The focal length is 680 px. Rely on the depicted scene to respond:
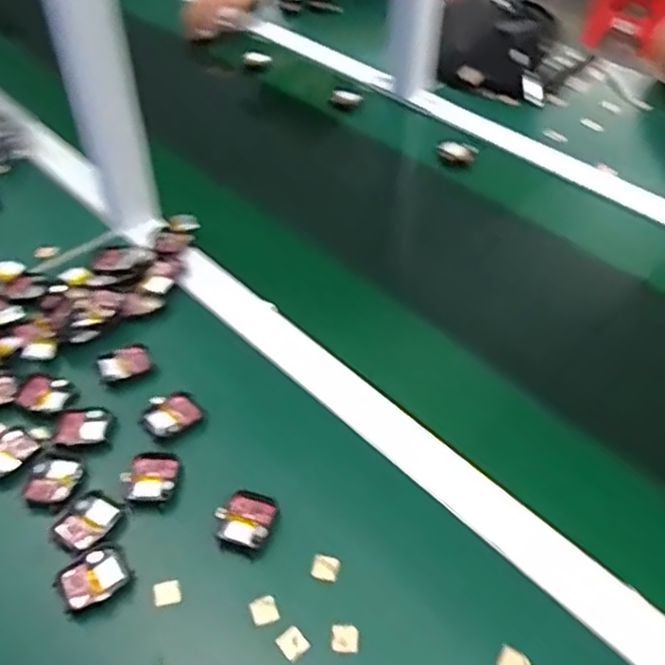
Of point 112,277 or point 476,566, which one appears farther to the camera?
point 112,277

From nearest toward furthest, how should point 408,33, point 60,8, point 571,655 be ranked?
1. point 571,655
2. point 60,8
3. point 408,33

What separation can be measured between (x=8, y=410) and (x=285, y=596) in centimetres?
28.1

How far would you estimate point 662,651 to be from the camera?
0.43 metres

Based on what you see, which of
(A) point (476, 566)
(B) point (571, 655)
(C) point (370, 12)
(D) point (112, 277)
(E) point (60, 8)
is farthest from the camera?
(C) point (370, 12)

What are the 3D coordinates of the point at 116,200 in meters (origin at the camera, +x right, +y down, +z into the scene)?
(-0.234, -0.143, 0.742)

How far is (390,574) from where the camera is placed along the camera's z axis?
0.47 m

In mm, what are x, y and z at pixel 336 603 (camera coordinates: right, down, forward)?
(3, 181, 457)

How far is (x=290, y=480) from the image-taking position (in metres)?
0.53

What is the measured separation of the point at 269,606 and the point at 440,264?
0.60m

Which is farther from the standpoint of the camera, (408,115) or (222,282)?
(408,115)

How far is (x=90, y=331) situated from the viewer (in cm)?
61.5

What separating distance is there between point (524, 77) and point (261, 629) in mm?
815

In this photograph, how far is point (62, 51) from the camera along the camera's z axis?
0.62 meters

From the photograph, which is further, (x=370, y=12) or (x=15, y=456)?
(x=370, y=12)

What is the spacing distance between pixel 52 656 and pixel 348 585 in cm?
19.4

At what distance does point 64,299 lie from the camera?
2.110 feet

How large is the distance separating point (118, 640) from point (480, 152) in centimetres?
67.0

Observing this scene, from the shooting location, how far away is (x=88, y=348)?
2.007 ft

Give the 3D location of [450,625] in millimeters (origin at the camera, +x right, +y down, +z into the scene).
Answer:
(77, 191, 445)

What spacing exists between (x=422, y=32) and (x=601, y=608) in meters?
0.73

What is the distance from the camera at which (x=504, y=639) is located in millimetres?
439

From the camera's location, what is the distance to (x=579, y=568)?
0.47 m
